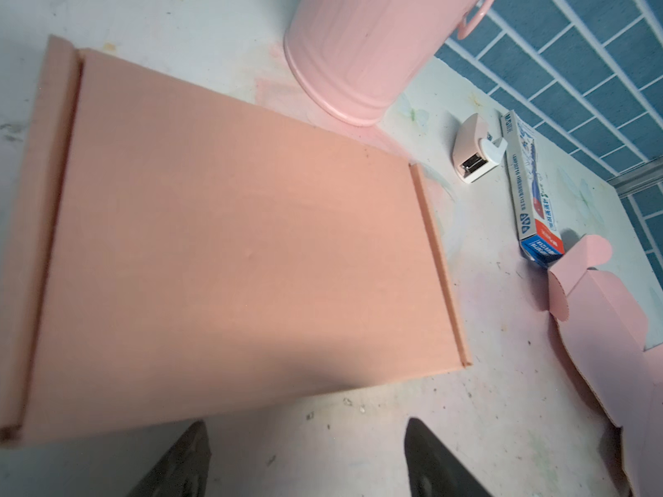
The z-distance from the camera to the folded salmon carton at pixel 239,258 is 3.8 in.
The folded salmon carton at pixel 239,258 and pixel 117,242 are 1.4 in apart.
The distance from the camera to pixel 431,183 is 9.9 in.
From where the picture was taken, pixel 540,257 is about 11.7 in away.
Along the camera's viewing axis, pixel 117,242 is 3.0 in out.
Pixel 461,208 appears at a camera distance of 10.4 in.
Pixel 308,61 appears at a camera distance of 7.6 in.
